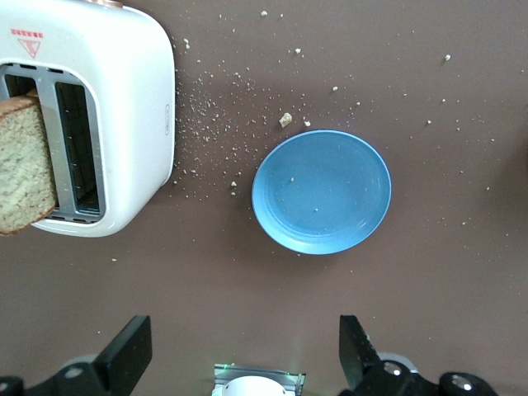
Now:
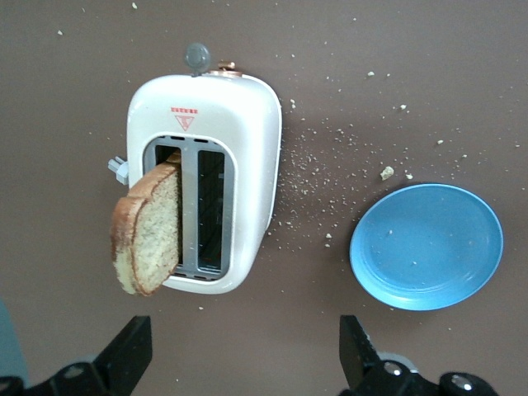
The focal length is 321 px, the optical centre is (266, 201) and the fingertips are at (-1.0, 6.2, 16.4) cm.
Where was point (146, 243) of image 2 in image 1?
[0, 180]
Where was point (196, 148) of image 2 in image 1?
[52, 80]
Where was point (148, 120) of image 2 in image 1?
out of view
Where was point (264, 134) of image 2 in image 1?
[140, 70]
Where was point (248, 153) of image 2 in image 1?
[108, 86]
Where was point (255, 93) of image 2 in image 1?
[128, 24]
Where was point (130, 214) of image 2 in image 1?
out of view
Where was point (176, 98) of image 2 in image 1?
[14, 18]
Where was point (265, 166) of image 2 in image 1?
[146, 106]
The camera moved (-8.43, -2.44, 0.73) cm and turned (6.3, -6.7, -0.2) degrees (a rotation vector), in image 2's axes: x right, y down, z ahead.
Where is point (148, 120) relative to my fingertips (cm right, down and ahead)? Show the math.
In image 1: out of view, so can't triangulate
Depth ~ 27.9 cm
Right of the camera ~ -10.3 cm
Down from the camera ~ -7.2 cm
Offset = (right, down, depth) - fingertips = (-10.3, -7.2, 27.9) - (-1.0, 6.2, 16.4) = (-9.3, -13.4, 11.5) cm
If I closed now, would that point be between the fingertips? no
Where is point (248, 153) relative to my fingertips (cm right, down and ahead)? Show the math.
In image 1: (108, 86)
Lens distortion: small
With the camera's turn undone = (108, 86) rotated by (-6.3, 6.7, 0.2) degrees = (157, 128)
Disparity in x = 157 - 248 = -91 px
Pixels from centre = 157 - 266 = -109 px
Depth = (focal length * move right - pixels from centre * move ahead) / disparity = (321 * (-8.43) - (-109) * 0.73) / (-91) = (-2706.03 - (-79.57)) / (-91) = -2626.46 / (-91) = 28.9 cm
Right of the camera = (x - centre x) * depth / focal length = (248 - 266) * 28.9 / 321 = -1.6 cm
Down from the camera = (y - centre y) * depth / focal length = (153 - 201) * 28.9 / 321 = -4.3 cm
Offset = (right, down, depth) - fingertips = (-1.6, -4.3, 28.9) - (-1.0, 6.2, 16.4) = (-0.6, -10.5, 12.5) cm
If I closed now, would that point be between the fingertips? no
